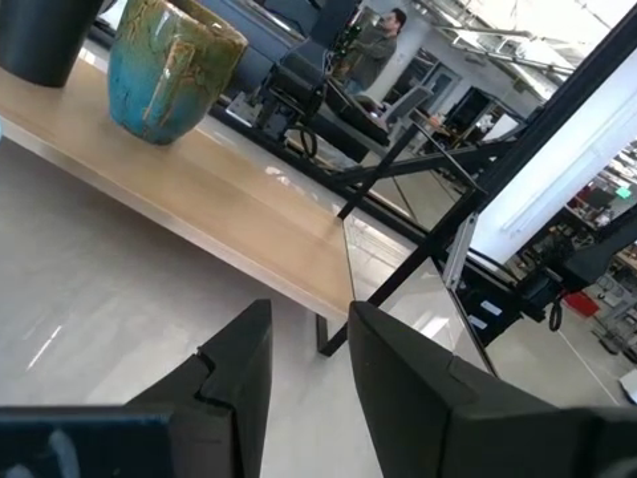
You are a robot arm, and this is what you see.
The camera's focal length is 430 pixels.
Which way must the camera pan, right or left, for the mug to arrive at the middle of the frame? left
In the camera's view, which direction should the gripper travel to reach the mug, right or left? left
